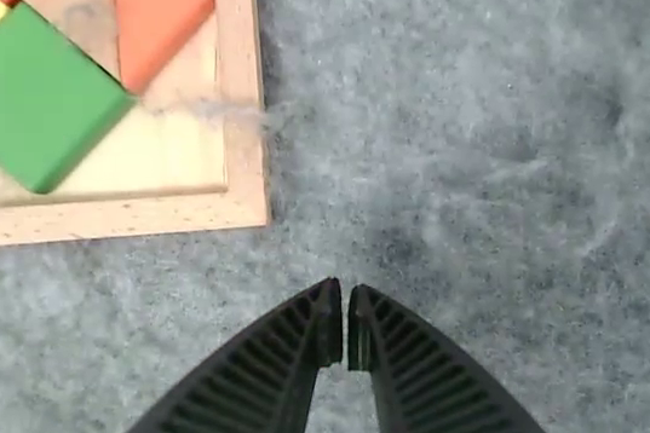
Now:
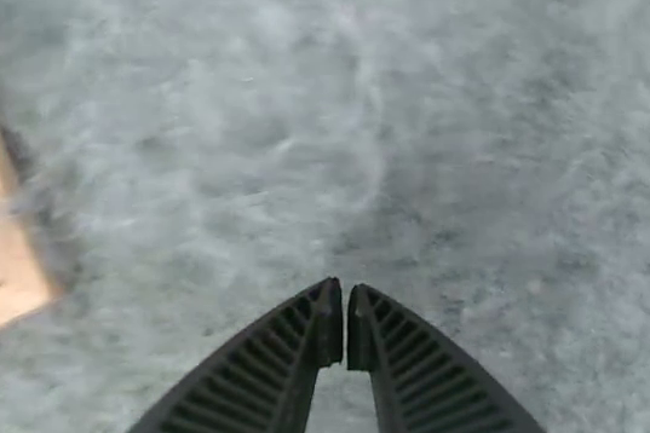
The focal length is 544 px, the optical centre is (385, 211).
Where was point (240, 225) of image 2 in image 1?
[453, 219]
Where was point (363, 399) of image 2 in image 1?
hidden
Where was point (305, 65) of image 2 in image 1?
[567, 92]
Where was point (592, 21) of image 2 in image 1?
out of view
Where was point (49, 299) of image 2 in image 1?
[264, 224]
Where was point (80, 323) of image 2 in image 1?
[274, 254]
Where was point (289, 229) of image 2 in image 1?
[497, 239]
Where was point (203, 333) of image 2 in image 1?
hidden
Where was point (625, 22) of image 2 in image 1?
out of view
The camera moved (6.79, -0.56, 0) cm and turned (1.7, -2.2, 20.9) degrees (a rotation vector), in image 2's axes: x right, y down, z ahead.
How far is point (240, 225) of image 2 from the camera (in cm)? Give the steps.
In image 1: (453, 219)
Lens distortion: small
Without the rotation = (453, 219) rotated by (-1.7, 2.2, -20.9) degrees = (475, 206)
Disparity in x = 475 - 240 = 235 px
Pixels from centre = 475 - 385 = 90 px
Depth = (focal length * move right - pixels from centre * move ahead) / disparity = (544 * 6.79 - 90 * 0) / 235 = (3693.76 - 0) / 235 = 3693.76 / 235 = 15.7 cm
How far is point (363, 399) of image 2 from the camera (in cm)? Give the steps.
In image 1: hidden, so can't triangulate
Estimated depth ≈ 15.5 cm
